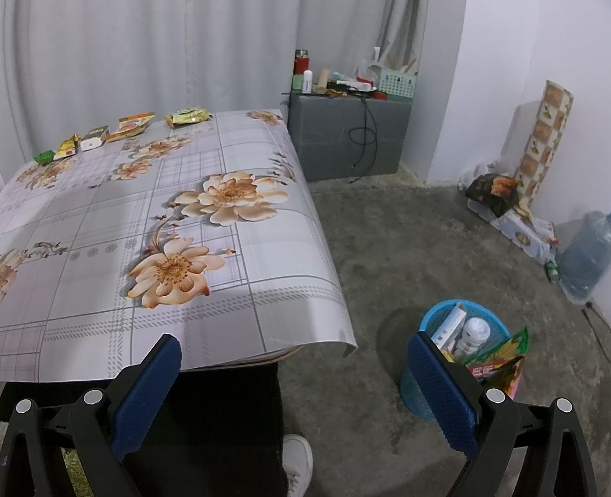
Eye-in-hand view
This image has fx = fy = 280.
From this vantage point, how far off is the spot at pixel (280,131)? Roughly 53.2 cm.
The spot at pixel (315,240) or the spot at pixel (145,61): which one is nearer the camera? The spot at pixel (315,240) is in front.
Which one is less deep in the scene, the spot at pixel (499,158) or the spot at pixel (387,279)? It looks like the spot at pixel (387,279) is nearer.
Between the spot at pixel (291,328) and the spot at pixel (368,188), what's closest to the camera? The spot at pixel (291,328) is closer.
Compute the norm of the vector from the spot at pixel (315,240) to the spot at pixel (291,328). That's roughly 11.5 cm.
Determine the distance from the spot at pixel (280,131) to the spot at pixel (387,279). ~57.1 cm
